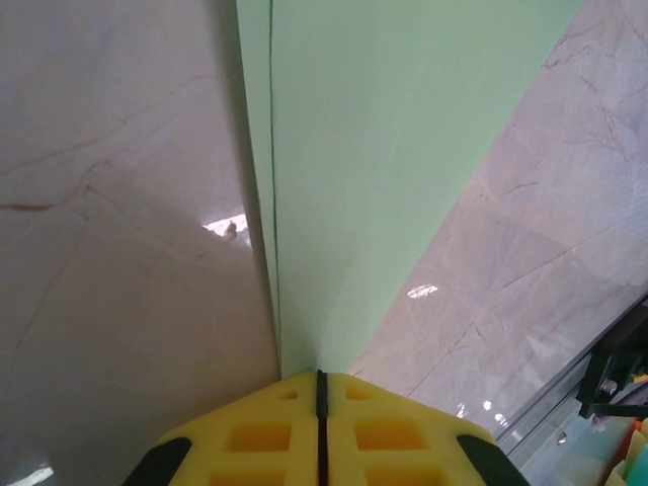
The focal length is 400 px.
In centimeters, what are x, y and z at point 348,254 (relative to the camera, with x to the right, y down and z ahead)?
(0.7, 0.2, 8.7)

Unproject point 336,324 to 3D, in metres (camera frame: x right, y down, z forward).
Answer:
(0.004, 0.019, 0.092)

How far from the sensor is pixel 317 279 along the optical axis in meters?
0.083

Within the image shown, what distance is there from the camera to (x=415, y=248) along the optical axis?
0.101 metres

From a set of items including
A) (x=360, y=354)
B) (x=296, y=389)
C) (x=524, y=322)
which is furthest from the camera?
(x=524, y=322)

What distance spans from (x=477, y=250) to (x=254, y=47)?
91mm

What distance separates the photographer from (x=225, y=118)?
0.059 metres

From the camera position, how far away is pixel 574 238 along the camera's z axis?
6.68 inches

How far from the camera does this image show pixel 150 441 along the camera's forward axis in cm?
7.2

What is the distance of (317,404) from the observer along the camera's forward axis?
73 millimetres

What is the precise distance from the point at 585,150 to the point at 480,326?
76 millimetres

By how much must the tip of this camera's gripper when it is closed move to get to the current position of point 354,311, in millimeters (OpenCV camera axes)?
(8, -19, 2)

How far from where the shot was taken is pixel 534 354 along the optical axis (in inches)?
7.59

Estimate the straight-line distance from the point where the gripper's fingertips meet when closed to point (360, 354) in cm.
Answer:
1.6

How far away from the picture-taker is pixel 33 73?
44mm

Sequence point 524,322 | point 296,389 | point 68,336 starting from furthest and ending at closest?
point 524,322
point 296,389
point 68,336

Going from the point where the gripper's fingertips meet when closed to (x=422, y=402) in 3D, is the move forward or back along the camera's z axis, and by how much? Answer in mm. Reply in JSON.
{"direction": "forward", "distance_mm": 43}

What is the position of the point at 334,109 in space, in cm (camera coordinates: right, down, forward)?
(0.3, -2.4, 7.0)

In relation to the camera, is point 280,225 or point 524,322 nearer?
point 280,225

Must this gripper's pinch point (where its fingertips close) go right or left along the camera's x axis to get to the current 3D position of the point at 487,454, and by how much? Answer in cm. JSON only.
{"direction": "right", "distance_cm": 2.4}

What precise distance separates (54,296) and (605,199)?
0.209 m

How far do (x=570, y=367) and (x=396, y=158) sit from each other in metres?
0.240

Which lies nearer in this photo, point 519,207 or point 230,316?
point 230,316

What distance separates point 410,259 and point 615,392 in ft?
0.997

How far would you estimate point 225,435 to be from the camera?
0.065 meters

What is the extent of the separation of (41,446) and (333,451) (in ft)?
0.145

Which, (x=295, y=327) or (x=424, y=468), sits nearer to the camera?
(x=424, y=468)
